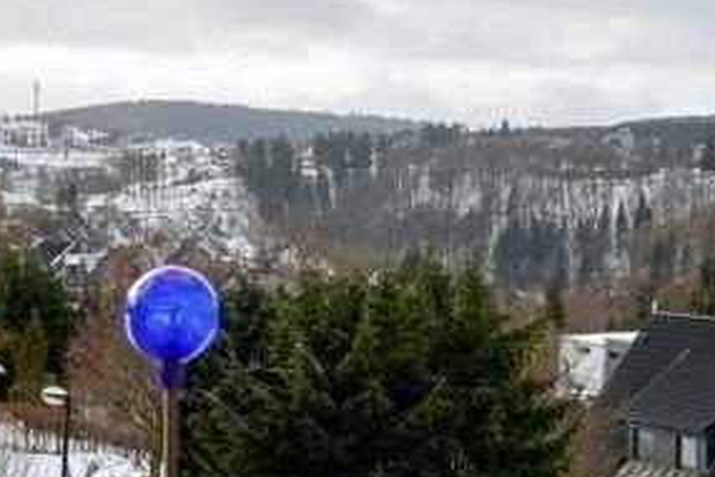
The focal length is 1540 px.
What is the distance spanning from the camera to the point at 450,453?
14055 mm

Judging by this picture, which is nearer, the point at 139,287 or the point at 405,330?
the point at 139,287

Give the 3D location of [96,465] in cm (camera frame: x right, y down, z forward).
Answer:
(-437, 381, 2587)

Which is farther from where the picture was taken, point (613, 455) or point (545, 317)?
point (613, 455)

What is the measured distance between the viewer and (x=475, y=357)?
48.9 ft

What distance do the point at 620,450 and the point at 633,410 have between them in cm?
76

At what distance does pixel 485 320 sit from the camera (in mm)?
14998

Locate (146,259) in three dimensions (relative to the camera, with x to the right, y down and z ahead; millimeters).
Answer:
(-6503, 662, 47658)

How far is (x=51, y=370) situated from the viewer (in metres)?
40.0

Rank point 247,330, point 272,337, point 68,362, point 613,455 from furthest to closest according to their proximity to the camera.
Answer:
1. point 68,362
2. point 613,455
3. point 247,330
4. point 272,337

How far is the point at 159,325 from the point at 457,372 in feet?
37.2

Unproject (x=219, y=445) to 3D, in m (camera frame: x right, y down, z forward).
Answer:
(-1.35, 2.03, 15.11)

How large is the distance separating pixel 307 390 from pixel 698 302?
5716cm

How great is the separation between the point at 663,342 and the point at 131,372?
387 inches

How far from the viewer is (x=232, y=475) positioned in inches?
563

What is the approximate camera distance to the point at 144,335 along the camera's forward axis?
3.75m

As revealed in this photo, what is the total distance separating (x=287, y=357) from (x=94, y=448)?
15149mm

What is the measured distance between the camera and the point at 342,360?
14213 millimetres

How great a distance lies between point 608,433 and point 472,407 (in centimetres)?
1340

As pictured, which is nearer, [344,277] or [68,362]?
[344,277]

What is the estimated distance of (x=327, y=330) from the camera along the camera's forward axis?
1469 centimetres

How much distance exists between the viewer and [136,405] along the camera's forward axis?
25.6 m

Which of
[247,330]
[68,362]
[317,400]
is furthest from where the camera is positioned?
[68,362]
